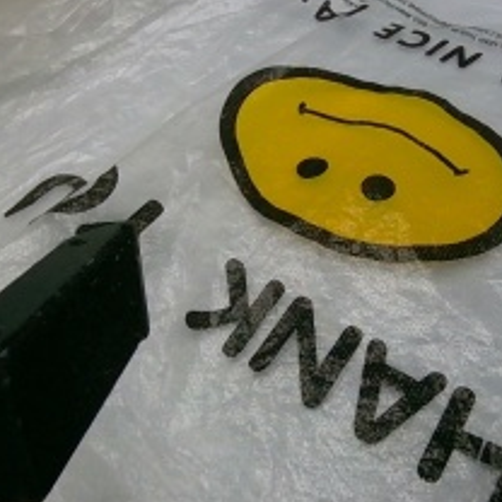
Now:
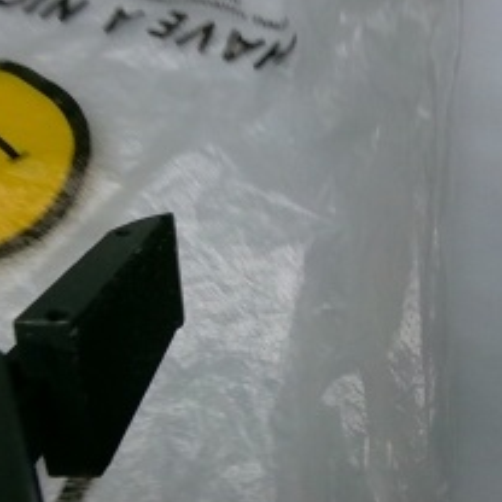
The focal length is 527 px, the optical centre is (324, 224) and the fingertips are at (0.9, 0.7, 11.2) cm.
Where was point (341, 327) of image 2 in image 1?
out of view
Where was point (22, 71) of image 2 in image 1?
[442, 102]
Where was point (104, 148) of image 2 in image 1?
out of view
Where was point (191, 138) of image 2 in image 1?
out of view
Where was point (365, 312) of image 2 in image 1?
out of view
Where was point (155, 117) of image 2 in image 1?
out of view
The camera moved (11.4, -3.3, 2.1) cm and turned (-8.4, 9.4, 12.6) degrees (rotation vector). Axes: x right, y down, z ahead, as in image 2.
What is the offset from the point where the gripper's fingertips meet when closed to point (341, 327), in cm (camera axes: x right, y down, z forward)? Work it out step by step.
Same point in image 1: out of view, so can't triangulate
Depth by eye ~ 14.5 cm
Right of the camera = (x - centre x) * depth / focal length = (341 - 324) * 14.5 / 527 = 0.5 cm
Down from the camera = (y - centre y) * depth / focal length = (327 - 224) * 14.5 / 527 = 2.8 cm
Offset = (right, down, depth) - fingertips = (0.5, 2.8, 14.5) - (0.9, 0.7, 11.2) = (-0.4, 2.1, 3.3) cm
If I closed now, would that point be between the fingertips? no
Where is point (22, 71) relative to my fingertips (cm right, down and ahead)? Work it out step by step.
Same point in image 1: (442, 102)
Lens distortion: small
Corrected for the turn = (442, 102) rotated by (8.4, -9.4, -12.6) degrees = (319, 6)
Disparity in x = 319 - 22 = 297 px
Pixels from centre = 319 - 324 = -5 px
Depth = (focal length * move right - pixels from centre * move ahead) / disparity = (527 * 11.4 - (-5) * 2.1) / 297 = (6007.8 - (-10.5)) / 297 = 6018.3 / 297 = 20.3 cm
Right of the camera ~ -11.8 cm
Down from the camera ~ -6.0 cm
Offset = (right, down, depth) - fingertips = (-11.8, -6.0, 20.3) - (0.9, 0.7, 11.2) = (-12.7, -6.7, 9.1) cm
If I closed now, would that point be between the fingertips? no
